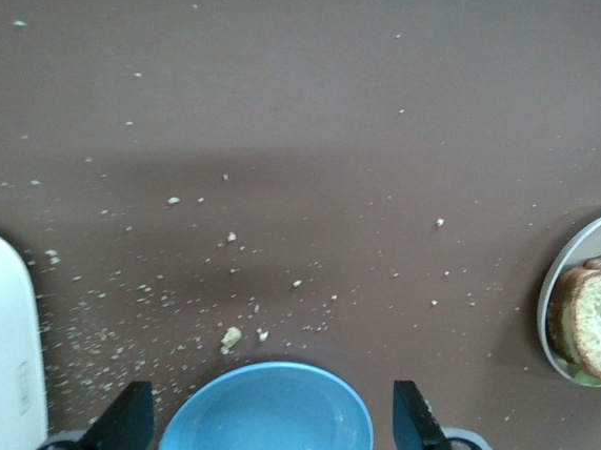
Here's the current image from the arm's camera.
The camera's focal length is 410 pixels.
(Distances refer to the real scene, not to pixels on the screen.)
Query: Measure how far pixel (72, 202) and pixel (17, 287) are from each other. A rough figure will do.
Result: About 70 millimetres.
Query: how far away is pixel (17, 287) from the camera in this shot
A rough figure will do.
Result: About 282 millimetres.
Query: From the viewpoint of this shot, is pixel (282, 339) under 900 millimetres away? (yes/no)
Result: Yes.
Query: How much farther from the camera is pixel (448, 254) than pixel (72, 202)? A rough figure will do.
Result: About 74 millimetres.
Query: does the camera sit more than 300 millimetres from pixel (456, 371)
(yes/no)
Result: Yes.
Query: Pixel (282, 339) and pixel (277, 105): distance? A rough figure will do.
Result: About 202 millimetres.
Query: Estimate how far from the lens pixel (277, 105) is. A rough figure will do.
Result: About 319 millimetres.
